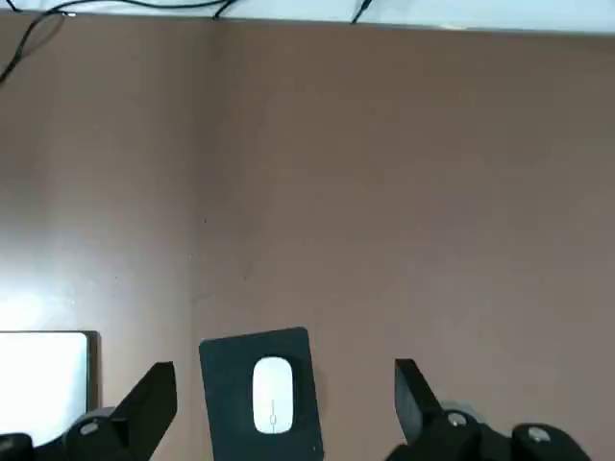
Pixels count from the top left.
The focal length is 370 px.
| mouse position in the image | (274, 393) |
